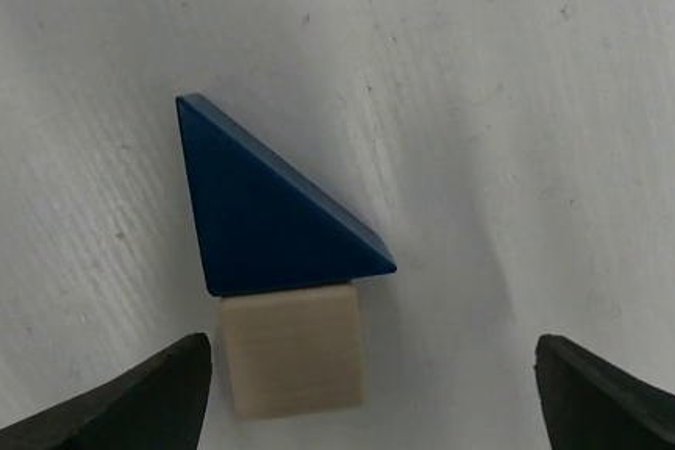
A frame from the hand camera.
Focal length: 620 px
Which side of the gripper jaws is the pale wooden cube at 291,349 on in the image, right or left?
left
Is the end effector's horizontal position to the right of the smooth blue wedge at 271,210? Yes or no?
yes
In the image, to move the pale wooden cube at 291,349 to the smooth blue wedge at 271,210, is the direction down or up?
up
